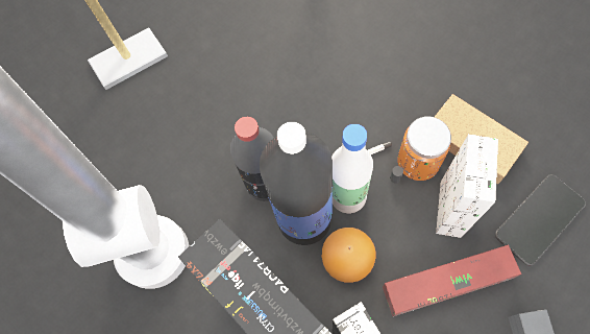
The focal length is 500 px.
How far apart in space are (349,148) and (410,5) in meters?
0.483

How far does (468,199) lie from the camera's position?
0.628 meters

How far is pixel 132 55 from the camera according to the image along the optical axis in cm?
93.8

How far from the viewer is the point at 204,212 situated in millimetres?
829

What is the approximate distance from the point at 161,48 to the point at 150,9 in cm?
11.1

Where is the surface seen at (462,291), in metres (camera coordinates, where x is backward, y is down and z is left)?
(-0.717, 0.181, -0.244)

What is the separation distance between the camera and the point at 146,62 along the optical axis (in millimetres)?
932

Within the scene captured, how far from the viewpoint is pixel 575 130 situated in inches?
33.11

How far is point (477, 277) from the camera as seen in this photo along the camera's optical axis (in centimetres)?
72.3

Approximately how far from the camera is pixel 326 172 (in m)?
0.584

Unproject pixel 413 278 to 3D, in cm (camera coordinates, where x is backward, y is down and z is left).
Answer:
(-72.9, 16.3, -17.5)

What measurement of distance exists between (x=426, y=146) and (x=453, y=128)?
11.6 centimetres

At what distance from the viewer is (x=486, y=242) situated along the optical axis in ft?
2.556

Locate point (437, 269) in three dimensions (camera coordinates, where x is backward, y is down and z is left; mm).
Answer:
(-731, 152, -211)

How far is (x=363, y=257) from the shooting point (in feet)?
2.344
